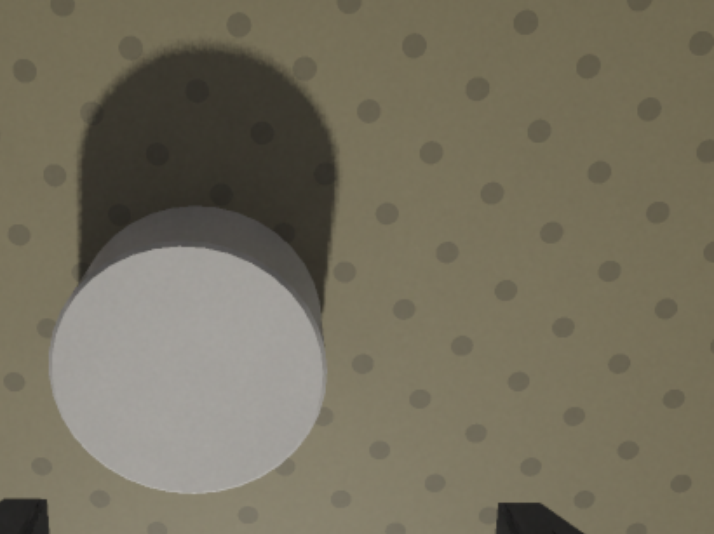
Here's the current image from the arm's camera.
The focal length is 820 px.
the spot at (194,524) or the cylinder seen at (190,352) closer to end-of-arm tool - The cylinder seen at (190,352)
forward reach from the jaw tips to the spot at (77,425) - 6.1 centimeters
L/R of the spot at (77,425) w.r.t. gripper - Left
